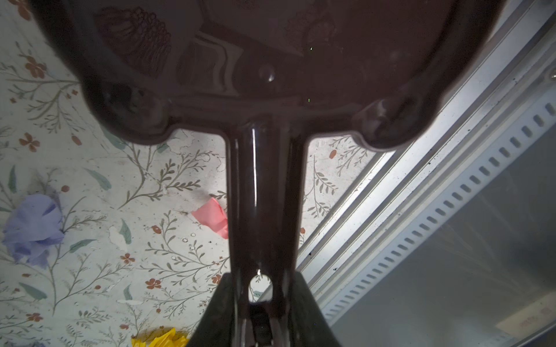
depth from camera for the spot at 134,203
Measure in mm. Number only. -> 189
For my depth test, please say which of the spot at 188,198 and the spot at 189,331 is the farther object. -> spot at 189,331
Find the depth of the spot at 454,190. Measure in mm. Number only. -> 210
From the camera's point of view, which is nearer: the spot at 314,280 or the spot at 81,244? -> spot at 81,244
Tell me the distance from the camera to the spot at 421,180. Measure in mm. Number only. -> 204
